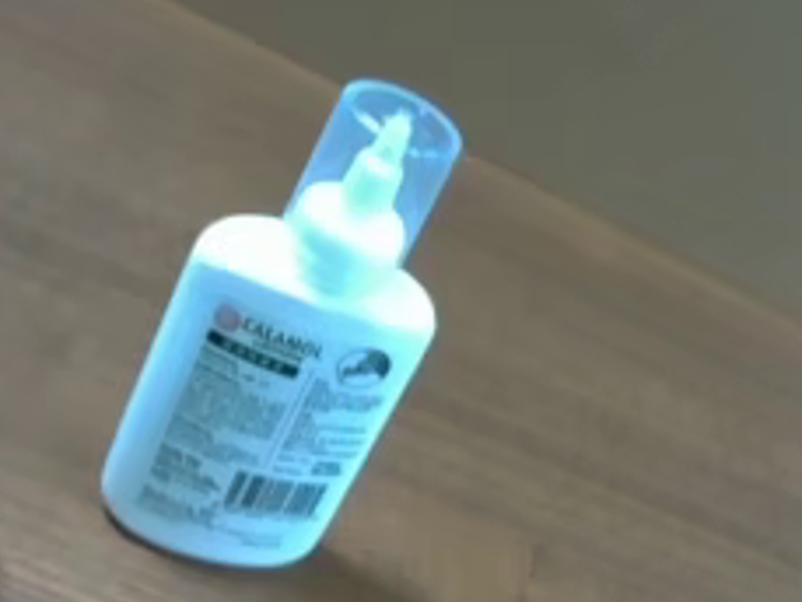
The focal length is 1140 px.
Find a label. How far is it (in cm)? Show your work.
Location: (288, 393)
Opposite edges: (181, 396), (357, 465)
Size in the image = √((357 - 181)² + (465 - 396)²) = 189 px
Actual size ≈ 4.9 cm
Distance = focal length · actual size / size in the image = 1140 · 4.9 / 189 = 29.6 cm
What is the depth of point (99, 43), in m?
0.504
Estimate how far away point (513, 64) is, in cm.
58.9
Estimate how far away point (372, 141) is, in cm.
26.0
